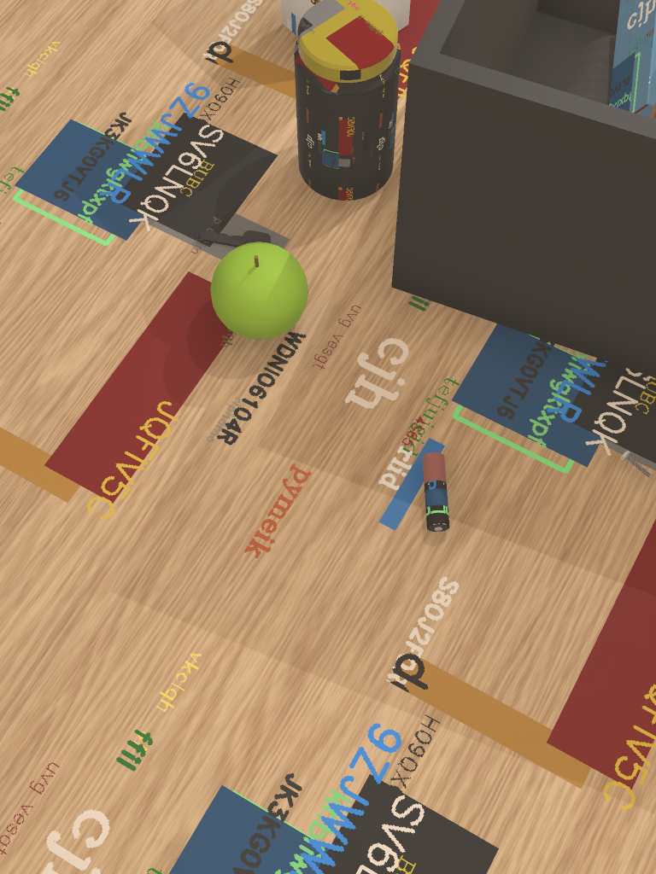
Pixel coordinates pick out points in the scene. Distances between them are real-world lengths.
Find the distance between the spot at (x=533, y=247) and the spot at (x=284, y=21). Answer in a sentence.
From the spot at (x=533, y=247) to the spot at (x=284, y=21) it is 33.6 cm.

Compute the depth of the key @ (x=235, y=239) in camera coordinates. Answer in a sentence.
In camera coordinates, the key @ (x=235, y=239) has a depth of 86.3 cm.

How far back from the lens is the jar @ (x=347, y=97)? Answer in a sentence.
Seen from the camera, the jar @ (x=347, y=97) lies at a depth of 77.7 cm.

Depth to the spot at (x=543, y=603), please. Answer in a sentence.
The distance between the lens and the spot at (x=543, y=603) is 74.6 cm.

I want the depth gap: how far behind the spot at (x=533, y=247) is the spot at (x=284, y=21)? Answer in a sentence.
The additional distance from the camera to the spot at (x=284, y=21), beyond the spot at (x=533, y=247), is 20.6 cm.

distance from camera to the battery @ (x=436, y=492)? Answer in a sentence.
Relative to the camera, the battery @ (x=436, y=492) sits at a depth of 76.4 cm.

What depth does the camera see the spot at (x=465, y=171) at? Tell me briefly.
The depth of the spot at (x=465, y=171) is 71.0 cm.

